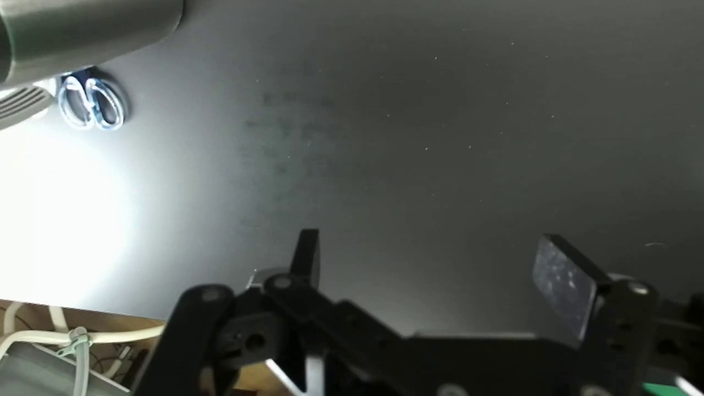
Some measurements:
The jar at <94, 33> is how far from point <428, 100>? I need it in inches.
Approximately 11.5 in.
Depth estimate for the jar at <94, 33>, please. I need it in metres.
Approximately 0.284 m.
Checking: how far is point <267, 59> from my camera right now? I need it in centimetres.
Approximately 40.3 cm.
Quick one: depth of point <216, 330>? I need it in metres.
Approximately 0.096 m.
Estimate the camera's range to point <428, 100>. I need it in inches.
Approximately 16.4 in.
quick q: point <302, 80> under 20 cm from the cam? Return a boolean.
False
